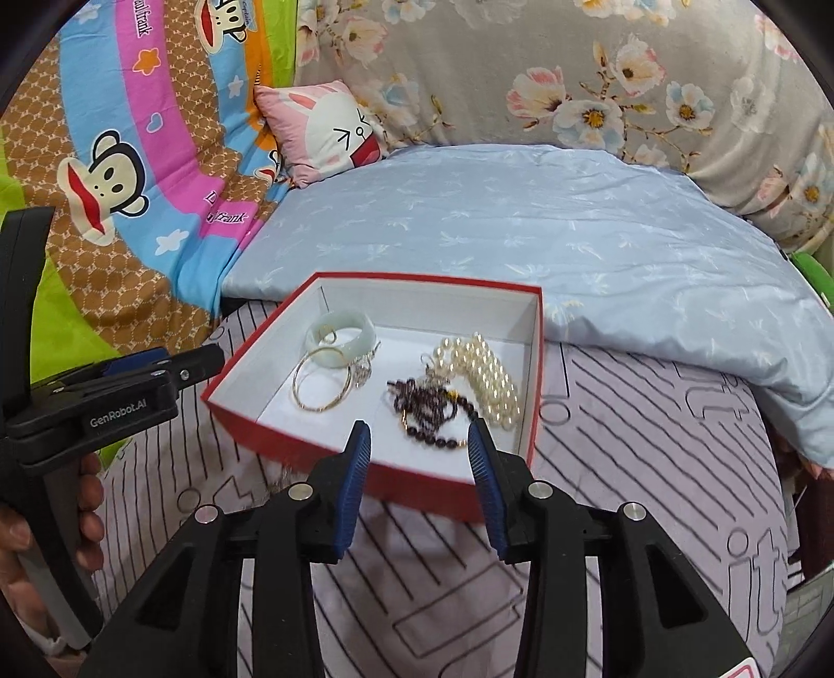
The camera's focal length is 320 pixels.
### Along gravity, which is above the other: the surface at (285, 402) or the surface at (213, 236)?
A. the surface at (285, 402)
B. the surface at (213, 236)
B

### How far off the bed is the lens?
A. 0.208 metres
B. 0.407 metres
A

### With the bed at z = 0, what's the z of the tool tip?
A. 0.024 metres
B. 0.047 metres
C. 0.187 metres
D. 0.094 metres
D

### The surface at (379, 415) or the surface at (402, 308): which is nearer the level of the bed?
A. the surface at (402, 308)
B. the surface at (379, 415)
B

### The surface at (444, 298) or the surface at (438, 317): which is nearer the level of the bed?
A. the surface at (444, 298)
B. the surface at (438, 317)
B

